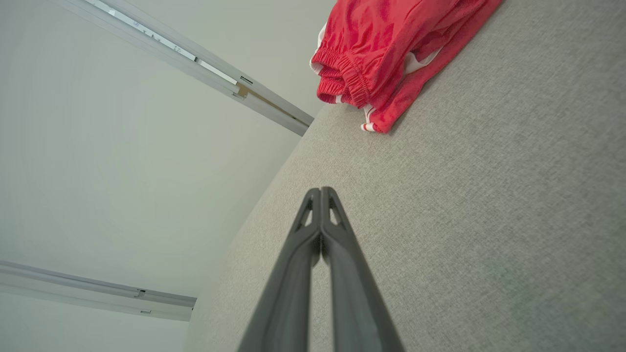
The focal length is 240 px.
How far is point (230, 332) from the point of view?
36.9 centimetres

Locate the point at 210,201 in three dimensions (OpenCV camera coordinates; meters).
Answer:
(-0.373, 0.096, 0.872)

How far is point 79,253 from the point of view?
87.7 cm

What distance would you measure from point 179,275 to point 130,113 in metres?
0.727

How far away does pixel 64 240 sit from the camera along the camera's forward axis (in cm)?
83.3

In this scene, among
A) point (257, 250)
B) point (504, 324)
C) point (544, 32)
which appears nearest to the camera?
point (504, 324)

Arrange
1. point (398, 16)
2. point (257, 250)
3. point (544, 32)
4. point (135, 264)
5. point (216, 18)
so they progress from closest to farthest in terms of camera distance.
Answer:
1. point (544, 32)
2. point (398, 16)
3. point (257, 250)
4. point (216, 18)
5. point (135, 264)

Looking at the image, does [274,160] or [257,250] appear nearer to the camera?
[257,250]

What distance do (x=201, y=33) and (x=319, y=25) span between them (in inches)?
11.78

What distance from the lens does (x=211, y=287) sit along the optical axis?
543mm

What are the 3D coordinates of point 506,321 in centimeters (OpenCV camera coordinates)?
(10.8, 8.2, 13.1)

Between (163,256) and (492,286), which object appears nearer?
(492,286)

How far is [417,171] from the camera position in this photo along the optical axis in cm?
20.7

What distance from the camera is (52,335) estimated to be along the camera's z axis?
71.9cm

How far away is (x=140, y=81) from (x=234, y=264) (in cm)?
53.9

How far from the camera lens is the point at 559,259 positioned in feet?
0.404

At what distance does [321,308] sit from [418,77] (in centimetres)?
24.3

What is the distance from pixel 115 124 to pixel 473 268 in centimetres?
86.3

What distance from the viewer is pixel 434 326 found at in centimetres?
15.8

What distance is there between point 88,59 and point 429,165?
79.7 centimetres

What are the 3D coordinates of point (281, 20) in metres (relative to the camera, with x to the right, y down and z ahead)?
(-0.081, -0.396, 0.612)

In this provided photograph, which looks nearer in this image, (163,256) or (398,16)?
(398,16)

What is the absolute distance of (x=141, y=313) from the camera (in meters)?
0.944
